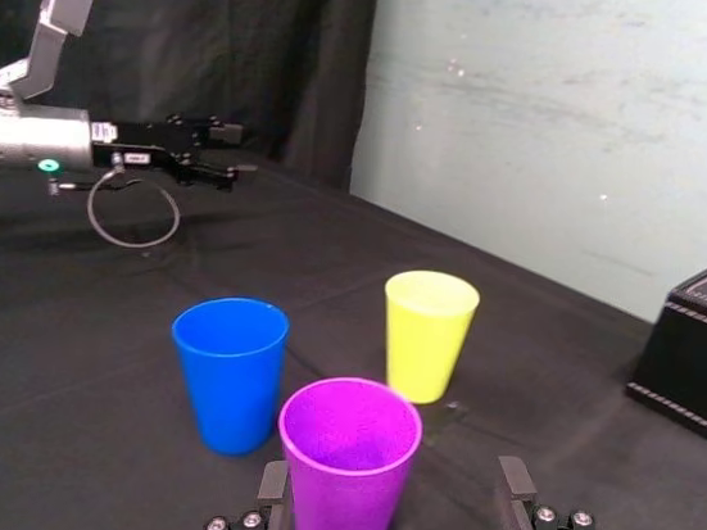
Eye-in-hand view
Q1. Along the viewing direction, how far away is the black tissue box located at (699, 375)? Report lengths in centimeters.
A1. 35.4 cm

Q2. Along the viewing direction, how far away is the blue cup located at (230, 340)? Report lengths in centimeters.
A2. 32.5 cm

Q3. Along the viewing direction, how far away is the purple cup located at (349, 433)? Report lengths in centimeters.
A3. 26.6 cm

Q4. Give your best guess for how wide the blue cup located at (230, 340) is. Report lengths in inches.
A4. 2.1 in

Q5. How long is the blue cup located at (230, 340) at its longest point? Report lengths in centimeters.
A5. 9.2 cm

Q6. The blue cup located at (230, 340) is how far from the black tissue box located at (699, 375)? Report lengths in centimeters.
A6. 32.6 cm

